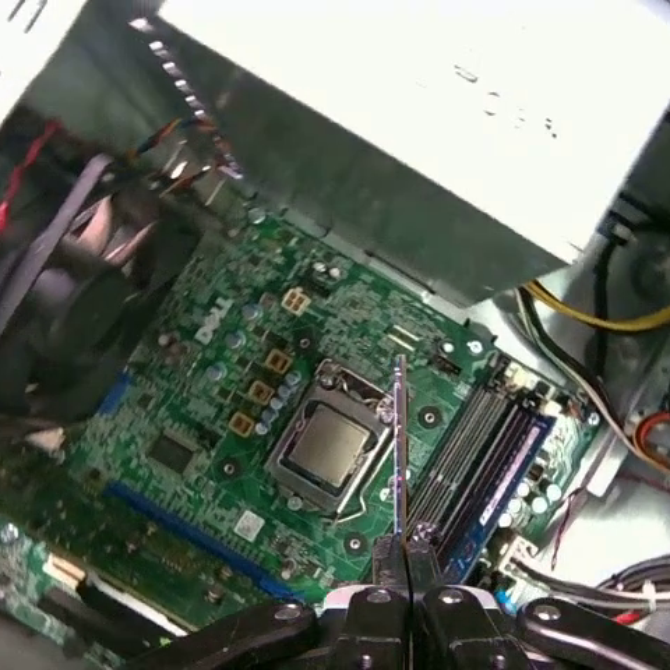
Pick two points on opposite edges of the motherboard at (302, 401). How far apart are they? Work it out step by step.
Actual span: about 18.0 cm
Endpoints: (173, 619), (378, 274)
Span in pixels = sqrt((378 - 173)^2 + (619 - 274)^2) = 401 px
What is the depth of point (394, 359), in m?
0.285
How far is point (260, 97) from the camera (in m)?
0.160
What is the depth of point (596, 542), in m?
0.303
